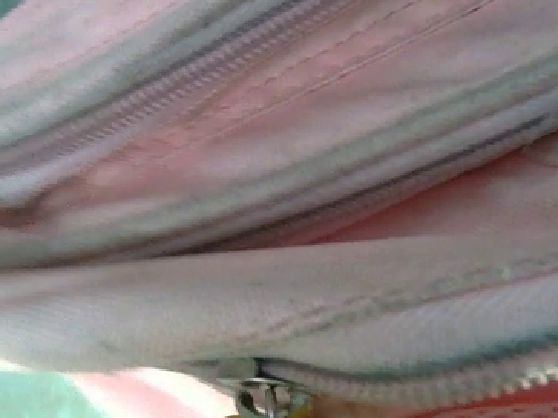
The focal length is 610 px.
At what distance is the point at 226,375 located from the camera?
8.9 cm

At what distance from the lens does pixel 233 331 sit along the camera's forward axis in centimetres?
8.7

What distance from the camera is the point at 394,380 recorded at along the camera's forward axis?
0.08 metres

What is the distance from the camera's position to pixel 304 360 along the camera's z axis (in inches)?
3.40

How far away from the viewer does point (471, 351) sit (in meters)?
0.08

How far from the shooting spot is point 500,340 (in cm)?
7.7

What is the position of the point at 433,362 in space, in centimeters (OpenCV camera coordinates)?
(2.0, 2.0, 7.9)

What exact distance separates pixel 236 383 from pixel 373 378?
21 mm

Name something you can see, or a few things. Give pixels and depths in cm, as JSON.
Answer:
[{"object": "white-toothed zipper", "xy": [511, 366], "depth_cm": 7.7}]

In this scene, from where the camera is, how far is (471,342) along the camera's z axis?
0.255 ft

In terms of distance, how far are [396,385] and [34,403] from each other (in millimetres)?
273

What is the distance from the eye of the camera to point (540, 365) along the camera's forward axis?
0.250 ft

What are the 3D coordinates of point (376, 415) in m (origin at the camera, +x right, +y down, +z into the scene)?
(0.015, 0.032, 0.093)
